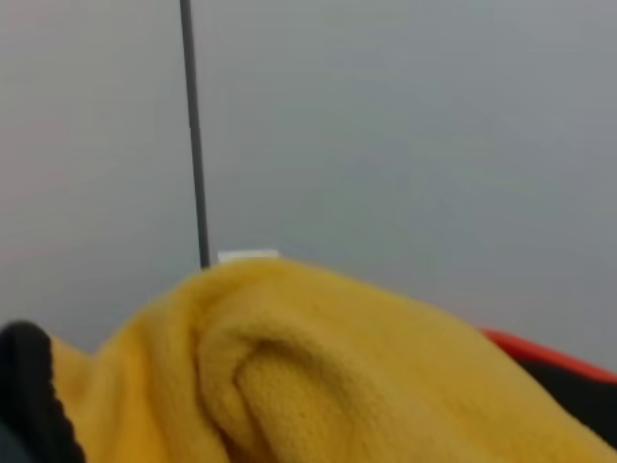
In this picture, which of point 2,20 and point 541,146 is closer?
point 2,20

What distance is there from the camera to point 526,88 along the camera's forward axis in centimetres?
35.2

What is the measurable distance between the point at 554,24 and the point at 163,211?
0.181 m

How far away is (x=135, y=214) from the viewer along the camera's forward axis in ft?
1.047

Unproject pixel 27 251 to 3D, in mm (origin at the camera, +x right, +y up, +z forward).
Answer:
(-108, -8, 317)

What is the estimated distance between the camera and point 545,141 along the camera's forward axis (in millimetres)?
365

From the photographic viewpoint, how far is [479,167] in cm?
35.9

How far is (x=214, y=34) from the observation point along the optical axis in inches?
11.83

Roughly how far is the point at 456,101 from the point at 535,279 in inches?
3.94

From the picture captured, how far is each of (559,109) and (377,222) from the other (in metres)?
0.095

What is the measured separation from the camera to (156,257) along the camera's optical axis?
32.9 centimetres

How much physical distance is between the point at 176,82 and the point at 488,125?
0.135 meters

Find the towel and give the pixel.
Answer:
(367, 424)

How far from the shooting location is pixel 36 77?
288 mm

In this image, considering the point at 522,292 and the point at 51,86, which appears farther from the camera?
the point at 522,292

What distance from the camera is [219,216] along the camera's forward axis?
1.076ft

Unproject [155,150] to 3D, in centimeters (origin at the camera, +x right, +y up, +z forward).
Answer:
(-5.8, 3.1, 31.2)
